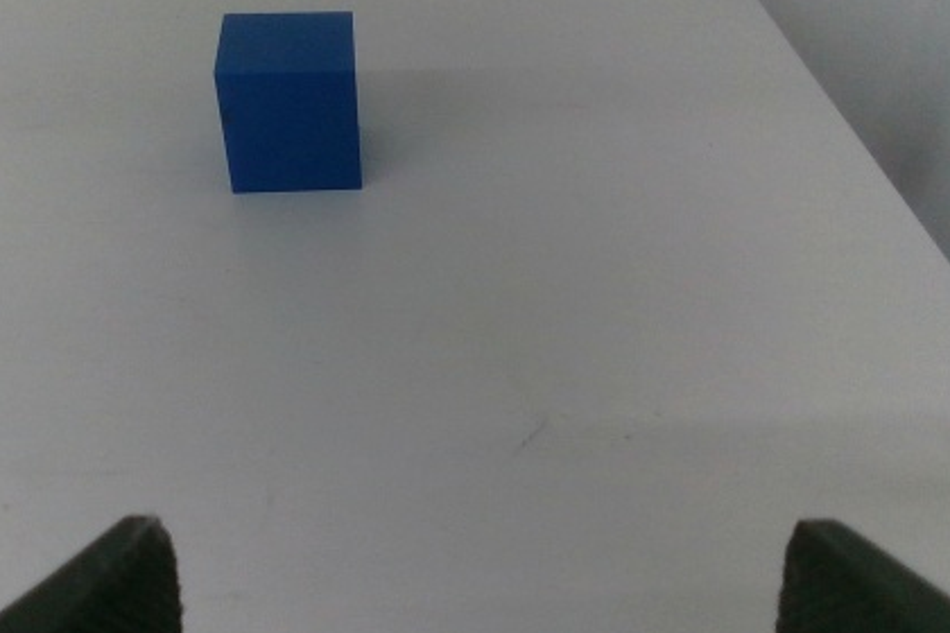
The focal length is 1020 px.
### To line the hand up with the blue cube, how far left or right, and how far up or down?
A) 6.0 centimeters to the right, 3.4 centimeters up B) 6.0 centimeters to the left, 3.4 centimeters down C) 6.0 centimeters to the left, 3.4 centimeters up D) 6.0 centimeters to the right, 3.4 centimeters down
C)

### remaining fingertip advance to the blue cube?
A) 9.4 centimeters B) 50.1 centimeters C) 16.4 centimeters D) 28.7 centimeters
D)

